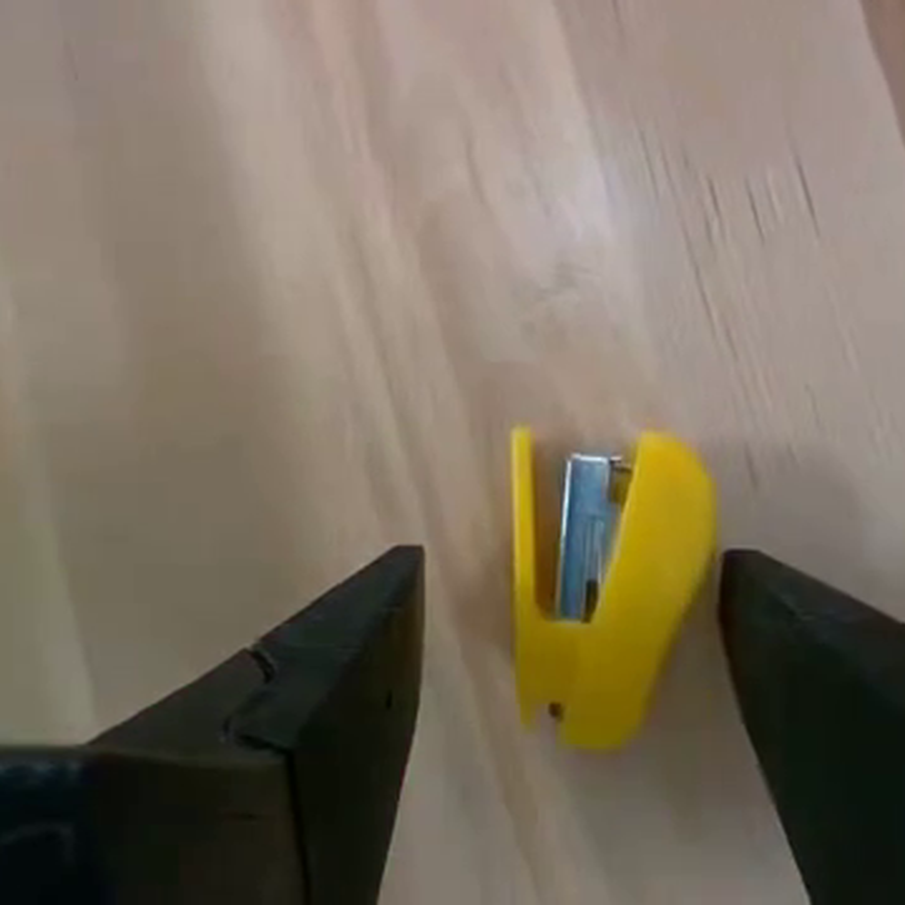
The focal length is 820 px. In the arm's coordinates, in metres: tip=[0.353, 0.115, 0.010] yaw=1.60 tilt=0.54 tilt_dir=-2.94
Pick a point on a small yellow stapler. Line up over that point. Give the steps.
Small yellow stapler: at (614, 592)
Spot straight below the gripper: (581, 601)
Error right in the picture ≈ 0.005 m
Error up in the picture ≈ 0.001 m
Picture right, in the arm's axes = (cos(yaw), sin(yaw)) = (cos(1.60), sin(1.60)) = (-0.029, 1.000)
Picture up, in the arm's axes = (-sin(yaw), cos(yaw)) = (-1.000, -0.029)
Move = error right × picture right + error up × picture up = 0.005 × (-0.029, 1.000) + 0.001 × (-1.000, -0.029) = (-0.001, 0.005) m
Goal = tip + move = (0.353, 0.115) + (-0.001, 0.005) = (0.352, 0.120) m
Distance to move = √((-0.001)² + 0.005²) = 0.005 m
Lined up before the move (within 0.02 m)? 0.005 < 0.02, so yes
